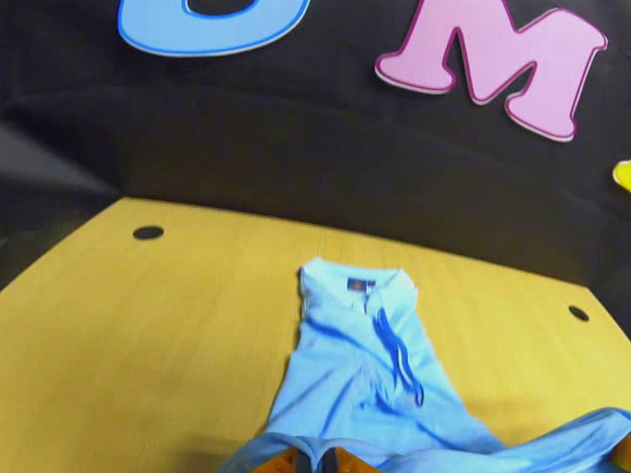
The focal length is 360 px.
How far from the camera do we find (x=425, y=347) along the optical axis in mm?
368

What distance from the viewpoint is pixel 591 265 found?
23.72 inches

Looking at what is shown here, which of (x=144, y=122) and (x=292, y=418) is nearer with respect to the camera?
(x=292, y=418)

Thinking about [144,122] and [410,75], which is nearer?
[410,75]

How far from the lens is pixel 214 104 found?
19.51 inches

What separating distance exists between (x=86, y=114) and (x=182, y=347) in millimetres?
493

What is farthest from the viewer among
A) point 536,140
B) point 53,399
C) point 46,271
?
point 536,140

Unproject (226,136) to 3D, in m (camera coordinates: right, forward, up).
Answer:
(-0.142, 0.539, 0.190)

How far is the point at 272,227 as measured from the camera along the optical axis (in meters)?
0.631

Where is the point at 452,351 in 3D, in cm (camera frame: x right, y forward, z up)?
(17.2, 38.7, -15.7)

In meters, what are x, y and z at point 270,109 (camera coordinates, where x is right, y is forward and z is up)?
(-0.067, 0.498, 0.223)

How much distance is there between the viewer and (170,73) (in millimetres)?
448

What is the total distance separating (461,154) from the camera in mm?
508

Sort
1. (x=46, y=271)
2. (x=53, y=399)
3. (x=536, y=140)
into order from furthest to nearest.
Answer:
(x=536, y=140)
(x=46, y=271)
(x=53, y=399)

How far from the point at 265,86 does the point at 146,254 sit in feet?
1.094

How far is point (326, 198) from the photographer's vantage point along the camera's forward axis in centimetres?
60.9

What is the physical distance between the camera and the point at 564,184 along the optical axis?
50.4 cm

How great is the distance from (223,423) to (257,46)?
20.33 inches

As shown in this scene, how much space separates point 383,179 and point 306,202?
0.144m

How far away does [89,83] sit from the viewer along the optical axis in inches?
17.25

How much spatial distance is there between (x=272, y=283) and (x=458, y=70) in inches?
17.34

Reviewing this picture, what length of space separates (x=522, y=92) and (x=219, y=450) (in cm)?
63.3

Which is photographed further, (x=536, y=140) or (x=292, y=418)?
(x=536, y=140)
